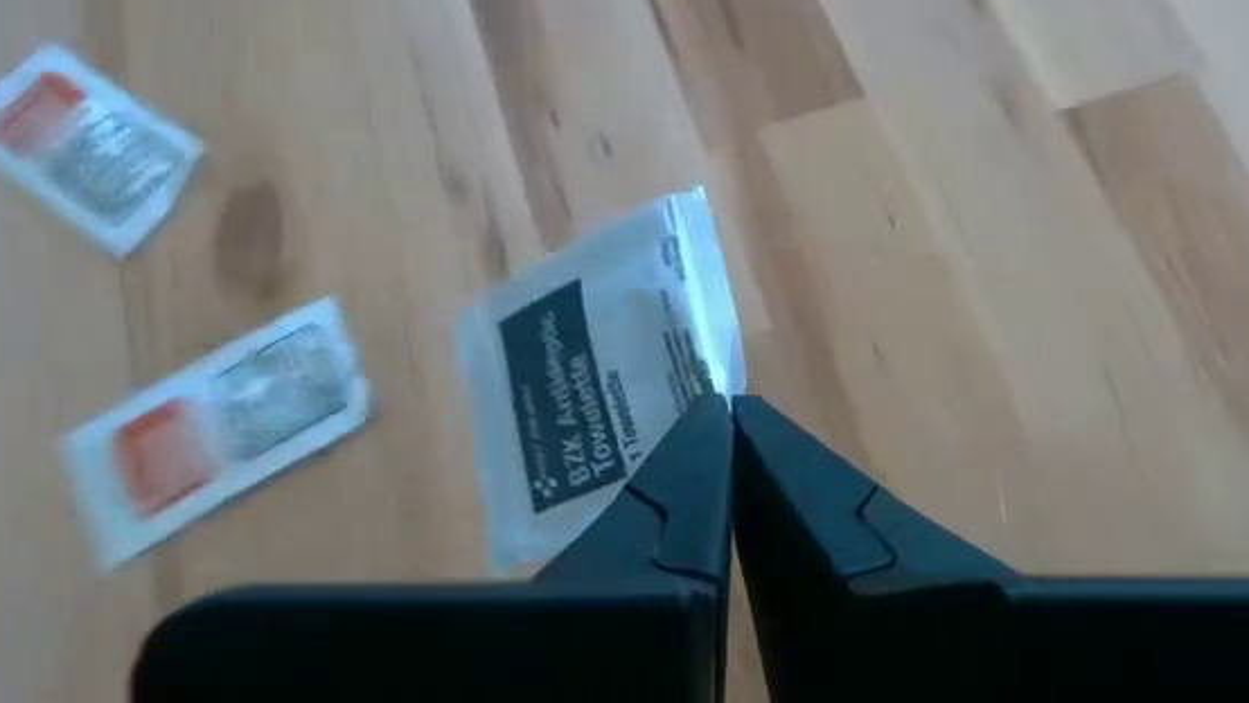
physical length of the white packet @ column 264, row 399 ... 63mm
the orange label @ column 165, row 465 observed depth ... 151mm
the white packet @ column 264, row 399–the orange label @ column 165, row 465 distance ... 23mm
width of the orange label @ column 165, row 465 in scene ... 16mm
